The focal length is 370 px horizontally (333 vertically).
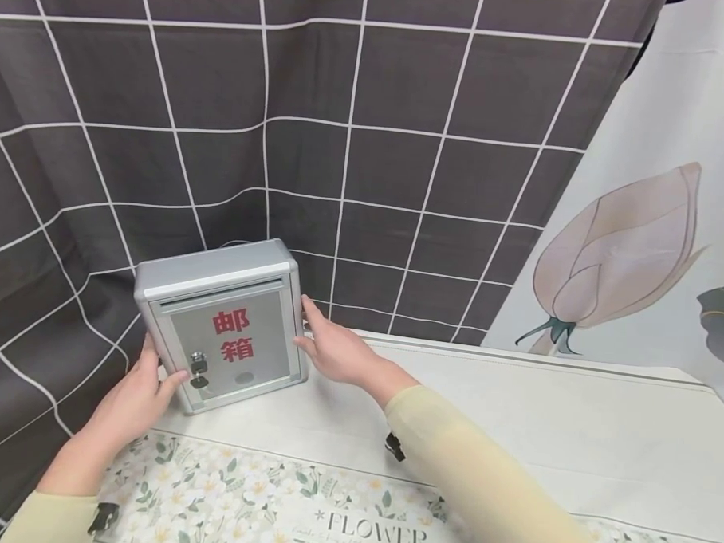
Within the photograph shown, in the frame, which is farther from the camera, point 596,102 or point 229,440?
point 229,440

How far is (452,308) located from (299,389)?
12.64 inches

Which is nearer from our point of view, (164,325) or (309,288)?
(164,325)

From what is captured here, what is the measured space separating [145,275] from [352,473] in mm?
420

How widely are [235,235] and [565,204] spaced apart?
19.98 inches

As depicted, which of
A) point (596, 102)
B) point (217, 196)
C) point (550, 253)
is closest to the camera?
point (596, 102)

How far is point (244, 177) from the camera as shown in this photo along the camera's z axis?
56.0 cm

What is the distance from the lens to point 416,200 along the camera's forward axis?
22.59 inches

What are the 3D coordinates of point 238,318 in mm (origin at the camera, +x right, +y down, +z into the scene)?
(-177, 74, 522)

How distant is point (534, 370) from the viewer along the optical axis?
2.381 feet

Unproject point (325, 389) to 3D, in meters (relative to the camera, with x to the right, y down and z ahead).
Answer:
(-0.066, 0.231, 0.659)

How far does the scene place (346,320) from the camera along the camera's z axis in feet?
2.522

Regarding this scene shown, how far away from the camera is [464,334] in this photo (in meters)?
0.754

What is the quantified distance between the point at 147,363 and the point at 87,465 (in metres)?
0.137

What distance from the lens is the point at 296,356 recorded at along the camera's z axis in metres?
0.621

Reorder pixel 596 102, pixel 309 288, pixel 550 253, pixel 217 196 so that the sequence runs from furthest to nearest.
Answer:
pixel 309 288, pixel 550 253, pixel 217 196, pixel 596 102

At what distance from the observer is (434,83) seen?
18.35 inches

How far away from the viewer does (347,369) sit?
0.491 m

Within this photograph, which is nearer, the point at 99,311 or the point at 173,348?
the point at 173,348

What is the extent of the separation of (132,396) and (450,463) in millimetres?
382

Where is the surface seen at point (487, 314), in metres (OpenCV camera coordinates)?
(0.225, 0.087, 0.707)

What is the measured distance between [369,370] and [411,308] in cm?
26.1

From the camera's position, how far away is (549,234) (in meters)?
0.593
